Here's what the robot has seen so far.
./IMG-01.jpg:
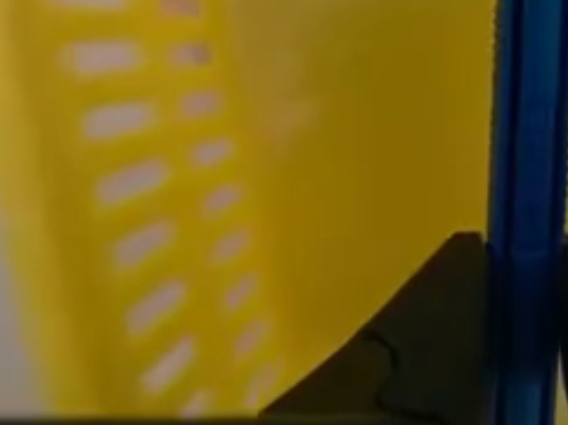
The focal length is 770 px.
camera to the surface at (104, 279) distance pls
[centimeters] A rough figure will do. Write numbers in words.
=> nine centimetres
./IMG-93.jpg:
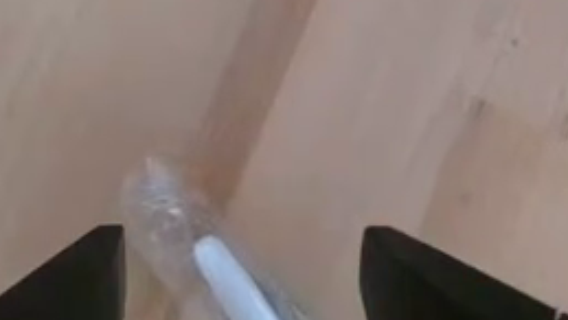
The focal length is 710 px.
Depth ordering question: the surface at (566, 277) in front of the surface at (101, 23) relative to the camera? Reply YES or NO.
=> NO
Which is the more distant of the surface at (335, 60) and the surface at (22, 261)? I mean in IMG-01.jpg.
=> the surface at (335, 60)
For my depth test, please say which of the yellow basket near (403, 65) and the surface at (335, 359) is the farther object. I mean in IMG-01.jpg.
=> the yellow basket near (403, 65)
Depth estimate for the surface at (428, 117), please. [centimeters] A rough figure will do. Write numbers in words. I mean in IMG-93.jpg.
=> eighteen centimetres
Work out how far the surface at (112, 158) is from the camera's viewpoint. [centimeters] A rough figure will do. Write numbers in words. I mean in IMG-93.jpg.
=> sixteen centimetres
